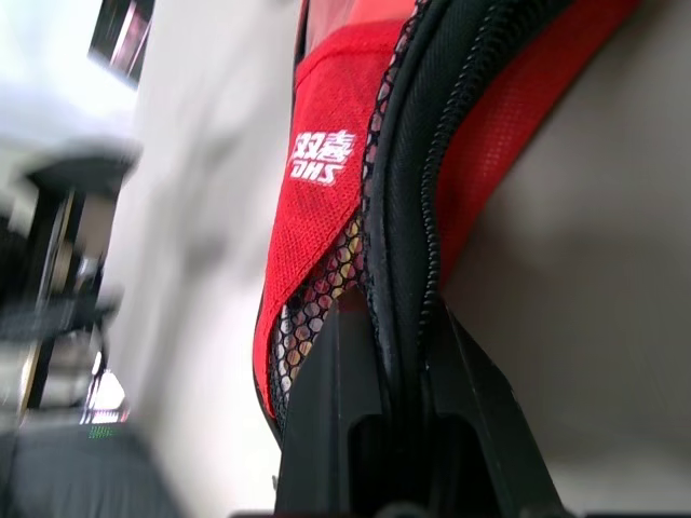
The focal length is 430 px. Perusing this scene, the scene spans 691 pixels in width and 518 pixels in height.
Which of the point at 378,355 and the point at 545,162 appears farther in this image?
the point at 545,162

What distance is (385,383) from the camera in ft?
0.22

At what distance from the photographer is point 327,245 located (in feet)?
0.35

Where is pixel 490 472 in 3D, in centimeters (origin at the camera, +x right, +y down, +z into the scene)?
(2.0, 2.8, 5.5)

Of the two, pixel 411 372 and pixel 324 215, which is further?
pixel 324 215

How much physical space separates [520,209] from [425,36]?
5.1cm

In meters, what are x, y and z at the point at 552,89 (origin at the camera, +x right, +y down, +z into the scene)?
(0.048, -0.039, 0.097)

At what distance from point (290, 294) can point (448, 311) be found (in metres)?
0.05

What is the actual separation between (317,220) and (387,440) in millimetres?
62

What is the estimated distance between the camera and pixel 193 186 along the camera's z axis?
347 mm

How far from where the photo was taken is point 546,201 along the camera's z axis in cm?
10.0

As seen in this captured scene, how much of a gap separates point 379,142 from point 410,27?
0.068 ft

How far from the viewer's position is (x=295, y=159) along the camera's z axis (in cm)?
12.7

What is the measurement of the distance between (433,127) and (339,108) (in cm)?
5.5

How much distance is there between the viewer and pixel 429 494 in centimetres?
6.4

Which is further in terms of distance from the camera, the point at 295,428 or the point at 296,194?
the point at 296,194

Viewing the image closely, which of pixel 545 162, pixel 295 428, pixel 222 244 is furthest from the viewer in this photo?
pixel 222 244

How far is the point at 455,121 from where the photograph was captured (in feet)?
0.24

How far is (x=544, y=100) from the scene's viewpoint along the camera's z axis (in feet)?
0.32

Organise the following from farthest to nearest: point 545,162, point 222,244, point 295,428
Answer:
point 222,244 → point 545,162 → point 295,428

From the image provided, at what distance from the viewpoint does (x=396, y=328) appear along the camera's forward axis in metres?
0.07

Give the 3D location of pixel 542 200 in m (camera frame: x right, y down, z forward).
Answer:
(0.048, -0.014, 0.101)

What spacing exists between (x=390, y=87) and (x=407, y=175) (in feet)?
0.05
